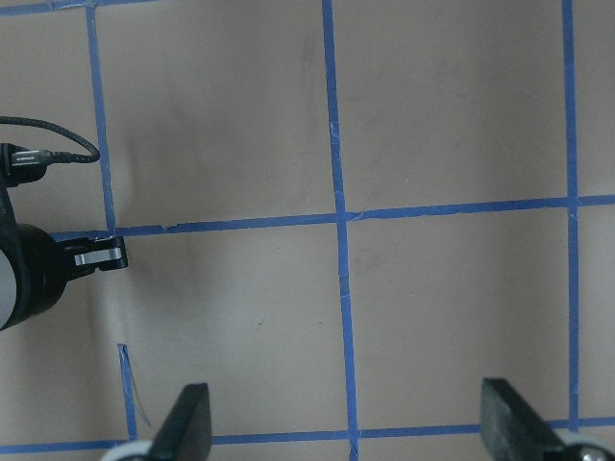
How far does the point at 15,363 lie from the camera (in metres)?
0.497

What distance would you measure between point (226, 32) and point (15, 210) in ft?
0.969

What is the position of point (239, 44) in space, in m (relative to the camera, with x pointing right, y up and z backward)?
(-0.071, 0.189, -0.454)

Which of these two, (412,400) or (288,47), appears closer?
(288,47)

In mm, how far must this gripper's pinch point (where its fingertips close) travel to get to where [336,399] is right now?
350

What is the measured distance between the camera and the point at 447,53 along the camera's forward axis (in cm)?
44.7

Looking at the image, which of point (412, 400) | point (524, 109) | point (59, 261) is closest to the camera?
point (59, 261)

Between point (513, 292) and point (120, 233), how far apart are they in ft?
1.378

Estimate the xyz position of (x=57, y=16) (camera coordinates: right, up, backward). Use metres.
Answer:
(-0.260, 0.221, -0.458)

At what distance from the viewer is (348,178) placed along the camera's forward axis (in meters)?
0.463

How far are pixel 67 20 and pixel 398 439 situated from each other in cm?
56.4

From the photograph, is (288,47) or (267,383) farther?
(267,383)

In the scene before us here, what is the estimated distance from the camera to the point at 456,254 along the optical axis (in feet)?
1.529

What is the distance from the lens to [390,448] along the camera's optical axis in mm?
489

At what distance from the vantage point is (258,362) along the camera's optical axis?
0.486 m

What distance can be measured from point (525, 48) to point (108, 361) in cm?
54.7

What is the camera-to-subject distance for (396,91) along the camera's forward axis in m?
0.452

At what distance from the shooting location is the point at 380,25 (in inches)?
17.58

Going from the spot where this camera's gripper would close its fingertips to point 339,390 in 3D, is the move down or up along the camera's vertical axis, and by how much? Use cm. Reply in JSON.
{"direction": "down", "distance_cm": 11.6}

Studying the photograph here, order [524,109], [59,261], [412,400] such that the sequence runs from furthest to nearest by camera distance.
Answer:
1. [412,400]
2. [524,109]
3. [59,261]

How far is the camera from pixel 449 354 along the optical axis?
47.7 centimetres

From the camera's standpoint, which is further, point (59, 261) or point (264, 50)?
point (264, 50)

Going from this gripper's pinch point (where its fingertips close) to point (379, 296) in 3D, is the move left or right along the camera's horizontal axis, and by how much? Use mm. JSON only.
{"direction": "right", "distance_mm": 62}

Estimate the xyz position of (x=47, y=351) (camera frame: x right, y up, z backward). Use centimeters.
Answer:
(-29.1, -13.5, -49.4)

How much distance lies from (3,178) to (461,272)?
41.6 cm

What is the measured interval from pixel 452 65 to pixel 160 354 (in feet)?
1.415

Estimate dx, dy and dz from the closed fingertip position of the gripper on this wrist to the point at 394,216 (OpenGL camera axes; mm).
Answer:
(77, 72, -305)
